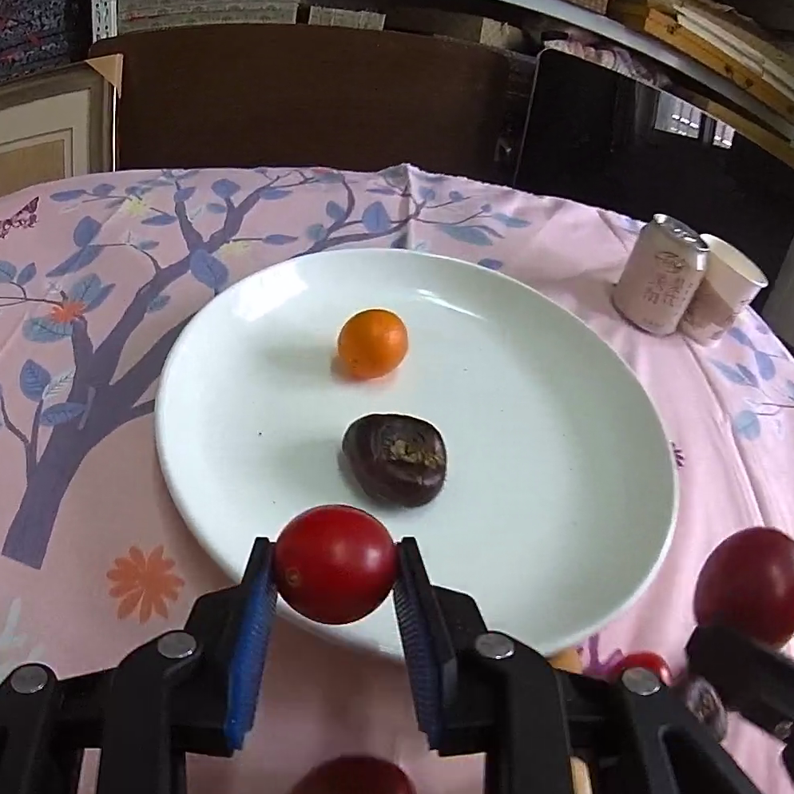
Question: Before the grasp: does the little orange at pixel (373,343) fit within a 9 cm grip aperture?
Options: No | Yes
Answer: Yes

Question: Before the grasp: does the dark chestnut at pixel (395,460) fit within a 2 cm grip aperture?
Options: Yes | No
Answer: No

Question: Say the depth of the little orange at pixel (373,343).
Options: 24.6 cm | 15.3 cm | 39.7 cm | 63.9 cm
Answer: 24.6 cm

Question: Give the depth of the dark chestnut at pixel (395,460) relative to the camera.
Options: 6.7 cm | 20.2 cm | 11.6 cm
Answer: 20.2 cm

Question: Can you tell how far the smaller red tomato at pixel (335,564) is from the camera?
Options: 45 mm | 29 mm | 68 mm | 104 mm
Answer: 104 mm

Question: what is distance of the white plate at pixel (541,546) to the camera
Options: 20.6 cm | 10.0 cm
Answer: 20.6 cm

